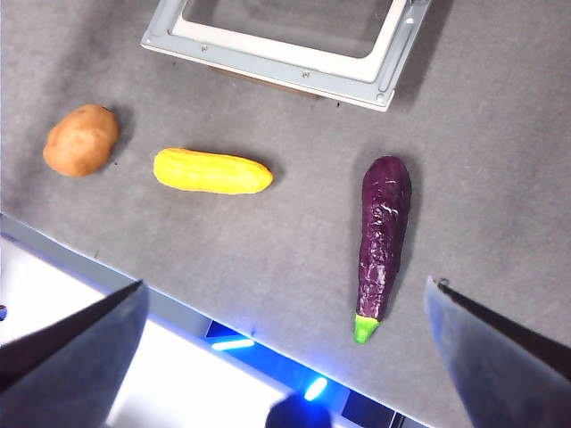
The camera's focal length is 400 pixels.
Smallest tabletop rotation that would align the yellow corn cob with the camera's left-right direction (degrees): 8°
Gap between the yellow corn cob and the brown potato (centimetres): 8 cm
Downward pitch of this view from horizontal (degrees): 69°
